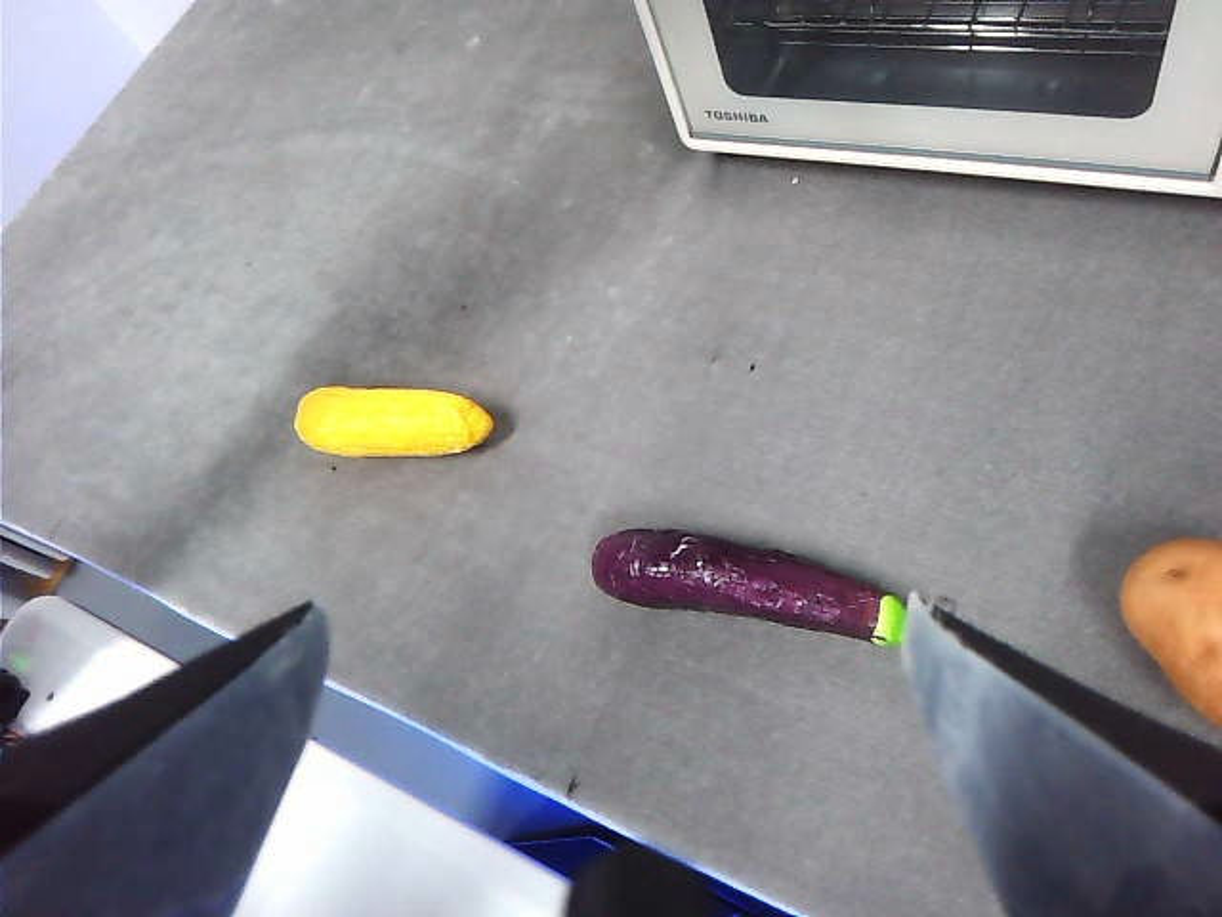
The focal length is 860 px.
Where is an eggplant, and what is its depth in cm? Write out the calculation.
Position in the image: (737, 581)
Edge pixels: (744, 615), (755, 547)
Size in the image = sqrt((755 - 744)^2 + (615 - 547)^2) = 69 px
True size: about 3.3 cm
Depth = focal length * true size / size in the image = 860 * 3.3 / 69 = 41.1 cm
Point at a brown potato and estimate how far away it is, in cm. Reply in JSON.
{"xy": [1179, 625], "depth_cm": 33.0}
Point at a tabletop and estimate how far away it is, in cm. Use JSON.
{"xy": [573, 247], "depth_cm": 58.6}
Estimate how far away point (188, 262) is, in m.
0.71
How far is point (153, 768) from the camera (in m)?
0.09
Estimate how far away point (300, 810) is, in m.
0.46
